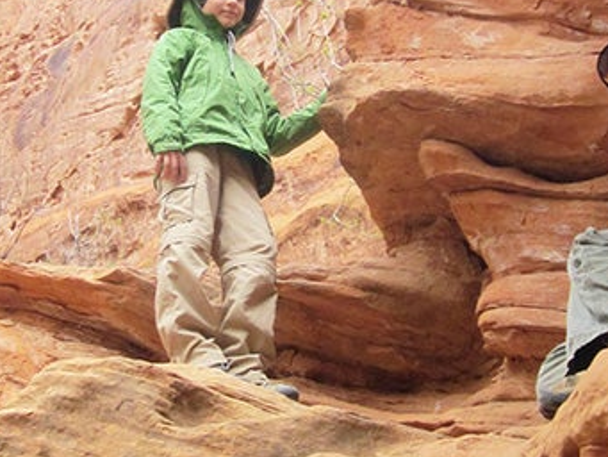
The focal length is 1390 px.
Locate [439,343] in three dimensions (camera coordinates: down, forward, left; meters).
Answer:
(0.55, 6.80, -0.65)

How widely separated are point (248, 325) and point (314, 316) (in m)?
0.68

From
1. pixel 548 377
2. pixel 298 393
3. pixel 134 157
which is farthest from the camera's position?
pixel 134 157

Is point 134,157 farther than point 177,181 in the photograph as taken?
Yes

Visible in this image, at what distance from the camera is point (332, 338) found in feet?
22.5

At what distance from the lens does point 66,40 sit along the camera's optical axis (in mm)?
15900

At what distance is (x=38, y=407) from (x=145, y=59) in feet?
28.7

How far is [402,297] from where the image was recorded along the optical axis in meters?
6.75

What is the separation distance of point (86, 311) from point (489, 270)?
2.03m

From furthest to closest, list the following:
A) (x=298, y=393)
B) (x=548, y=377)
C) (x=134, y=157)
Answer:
(x=134, y=157) → (x=298, y=393) → (x=548, y=377)

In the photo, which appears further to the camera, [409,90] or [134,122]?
[134,122]

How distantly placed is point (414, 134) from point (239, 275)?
1018 millimetres

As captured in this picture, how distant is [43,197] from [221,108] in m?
7.78

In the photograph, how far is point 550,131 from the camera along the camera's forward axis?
20.2 ft

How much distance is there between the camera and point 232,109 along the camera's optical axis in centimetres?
658

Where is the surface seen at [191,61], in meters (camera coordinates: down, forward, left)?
(-0.82, 6.80, 0.55)

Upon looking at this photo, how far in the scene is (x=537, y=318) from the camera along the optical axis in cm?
589

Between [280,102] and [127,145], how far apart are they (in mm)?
2601

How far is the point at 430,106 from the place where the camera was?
6211mm

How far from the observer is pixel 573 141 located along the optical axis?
618cm

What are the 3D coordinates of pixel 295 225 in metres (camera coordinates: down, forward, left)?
(-0.02, 9.34, 0.06)

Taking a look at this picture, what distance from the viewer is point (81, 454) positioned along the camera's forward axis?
5051 millimetres

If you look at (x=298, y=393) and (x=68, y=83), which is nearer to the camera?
(x=298, y=393)
